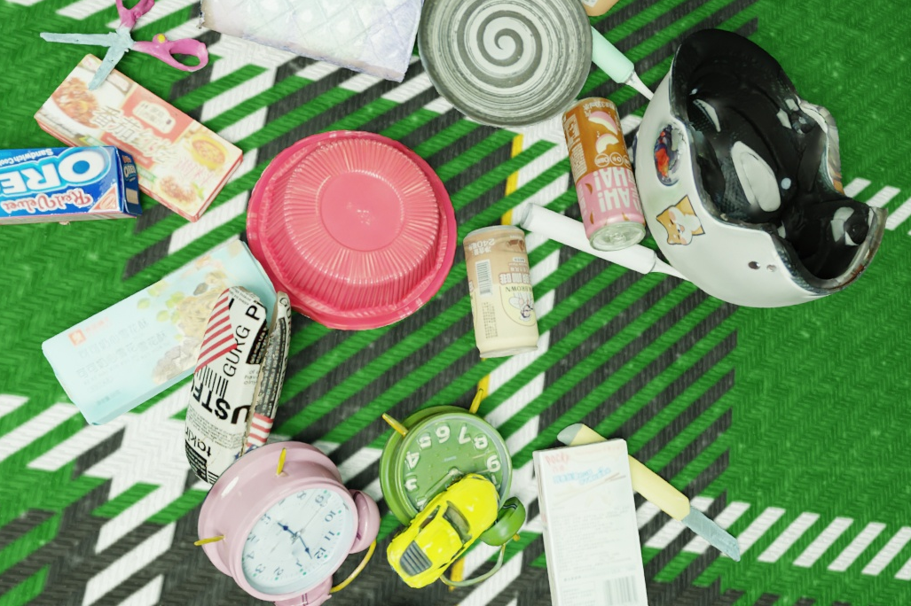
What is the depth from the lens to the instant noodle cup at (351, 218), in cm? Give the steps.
Edge pixels: (246, 229), (456, 229)
Actual span across the line of sight ≈ 18.8 cm
Span in the image = 456 − 246 = 210 px
Focal length ≈ 810 px
Distance from the camera = focal length × actual span ÷ span in the image = 810 × 18.8 ÷ 210 = 72.5 cm
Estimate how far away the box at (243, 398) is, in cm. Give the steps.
Edge pixels: (248, 291), (211, 485)
Actual span across the line of sight ≈ 15.8 cm
Span in the image = √((248 − 211)² + (485 − 291)²) = 197 px
Distance from the camera = focal length × actual span ÷ span in the image = 810 × 15.8 ÷ 197 = 65.0 cm
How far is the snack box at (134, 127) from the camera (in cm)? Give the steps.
Edge pixels: (59, 87), (220, 190)
Actual span across the line of sight ≈ 16.6 cm
Span in the image = √((220 − 59)² + (190 − 87)²) = 191 px
Distance from the camera = focal length × actual span ÷ span in the image = 810 × 16.6 ÷ 191 = 70.4 cm
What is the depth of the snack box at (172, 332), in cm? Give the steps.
Edge pixels: (63, 389), (267, 275)
Actual span across the line of sight ≈ 19.2 cm
Span in the image = √((267 − 63)² + (389 − 275)²) = 234 px
Distance from the camera = focal length × actual span ÷ span in the image = 810 × 19.2 ÷ 234 = 66.5 cm
